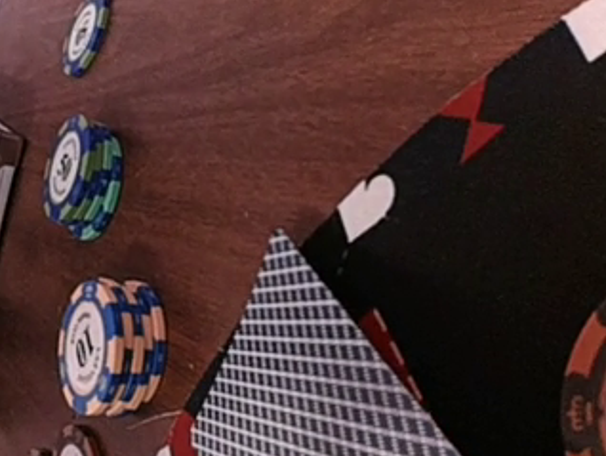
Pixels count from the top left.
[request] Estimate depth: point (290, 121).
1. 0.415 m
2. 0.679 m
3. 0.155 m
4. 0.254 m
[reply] 3
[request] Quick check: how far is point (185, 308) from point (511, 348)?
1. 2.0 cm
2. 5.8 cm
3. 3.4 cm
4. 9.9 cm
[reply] 4
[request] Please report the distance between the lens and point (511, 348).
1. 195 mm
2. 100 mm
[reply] 2
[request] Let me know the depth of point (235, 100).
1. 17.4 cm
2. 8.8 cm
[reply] 1
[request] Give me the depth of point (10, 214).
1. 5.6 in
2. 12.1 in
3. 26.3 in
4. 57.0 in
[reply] 2
